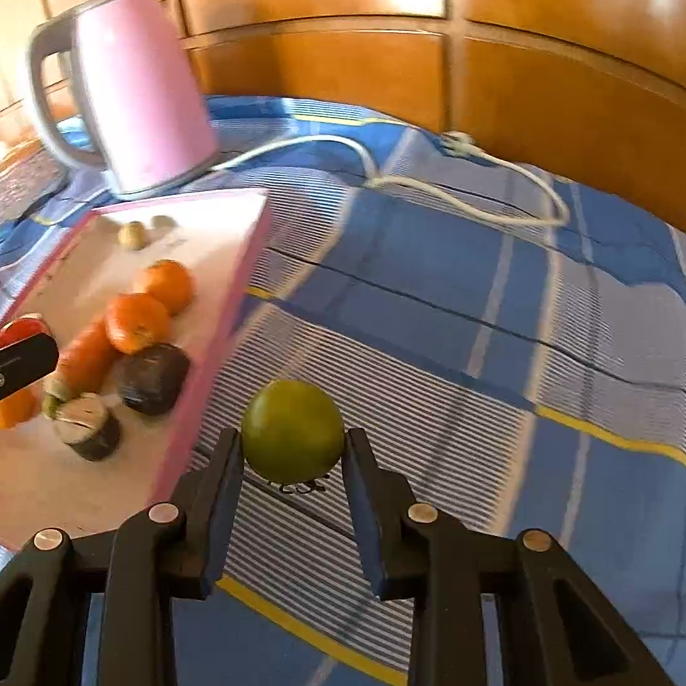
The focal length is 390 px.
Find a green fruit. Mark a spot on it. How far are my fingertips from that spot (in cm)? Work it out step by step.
Where the fingertips would meet: at (294, 441), depth ~ 12.9 cm
Green fruit: at (293, 430), depth ~ 10.7 cm
Ahead = object depth - fingertip depth = 10.7 - 12.9 = -2.2 cm
Right of the fingertips ~ -0.1 cm
Down from the fingertips ~ -1.0 cm
Total distance = sqrt(ahead**2 + right**2 + down**2) = sqrt((-2.2)**2 + (-0.1)**2 + (-1.0)**2) = 2.4 cm
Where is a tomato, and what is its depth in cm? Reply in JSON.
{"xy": [19, 331], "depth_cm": 14.6}
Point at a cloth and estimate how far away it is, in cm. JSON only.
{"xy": [552, 336], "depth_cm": 20.6}
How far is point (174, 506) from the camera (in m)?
0.077
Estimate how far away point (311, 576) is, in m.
0.140
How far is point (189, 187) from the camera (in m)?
0.366
